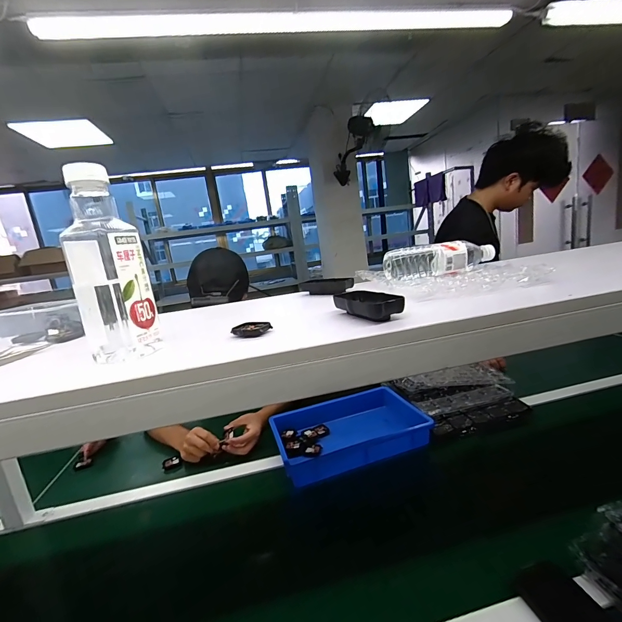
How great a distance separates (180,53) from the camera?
6.146 ft

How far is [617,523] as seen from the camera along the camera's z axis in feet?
1.43

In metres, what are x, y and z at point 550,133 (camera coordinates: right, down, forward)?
(0.846, -0.625, 1.158)

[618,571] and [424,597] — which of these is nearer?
[618,571]

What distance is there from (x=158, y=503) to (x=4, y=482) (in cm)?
33.5

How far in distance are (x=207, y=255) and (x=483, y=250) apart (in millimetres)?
747

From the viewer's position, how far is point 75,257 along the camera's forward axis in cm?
37.4

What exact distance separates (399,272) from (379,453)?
1.348ft

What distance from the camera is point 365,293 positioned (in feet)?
1.53

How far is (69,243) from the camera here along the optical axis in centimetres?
37.1

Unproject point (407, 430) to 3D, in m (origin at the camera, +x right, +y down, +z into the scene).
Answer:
(0.228, 0.283, 0.775)

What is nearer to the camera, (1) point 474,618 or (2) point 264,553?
(1) point 474,618

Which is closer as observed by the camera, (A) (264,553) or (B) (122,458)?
(A) (264,553)

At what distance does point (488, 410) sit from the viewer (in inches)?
33.34

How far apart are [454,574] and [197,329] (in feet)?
1.78

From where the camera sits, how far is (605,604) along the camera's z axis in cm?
43.5

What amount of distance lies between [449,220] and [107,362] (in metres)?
1.29

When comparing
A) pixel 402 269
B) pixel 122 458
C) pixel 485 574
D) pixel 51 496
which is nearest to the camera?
pixel 485 574

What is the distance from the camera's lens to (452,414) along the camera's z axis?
33.89 inches

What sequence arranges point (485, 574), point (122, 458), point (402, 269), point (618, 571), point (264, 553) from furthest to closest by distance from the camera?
1. point (122, 458)
2. point (402, 269)
3. point (264, 553)
4. point (485, 574)
5. point (618, 571)

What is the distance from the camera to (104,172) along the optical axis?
1.199ft

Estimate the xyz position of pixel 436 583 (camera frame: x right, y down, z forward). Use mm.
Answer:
(195, 422, 509)

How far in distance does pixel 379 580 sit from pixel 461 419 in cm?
43.5
